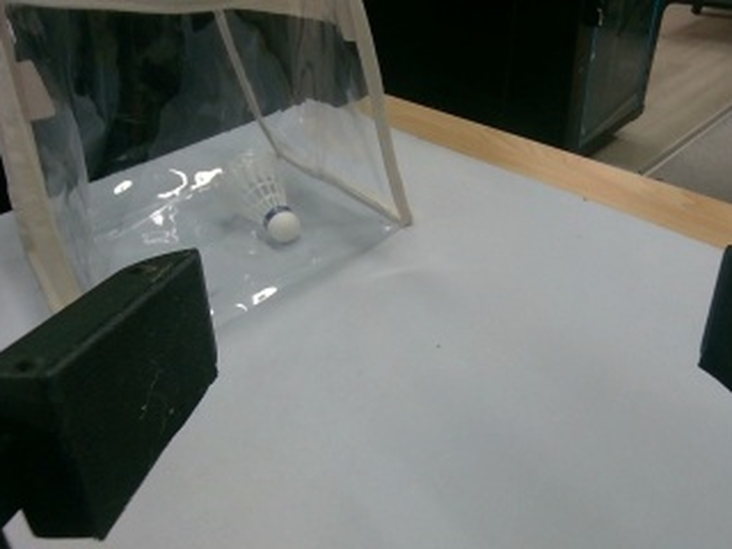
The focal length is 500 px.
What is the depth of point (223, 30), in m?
0.42
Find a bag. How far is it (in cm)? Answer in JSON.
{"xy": [188, 120], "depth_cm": 48.5}
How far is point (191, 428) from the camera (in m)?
0.28
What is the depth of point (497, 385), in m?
0.29
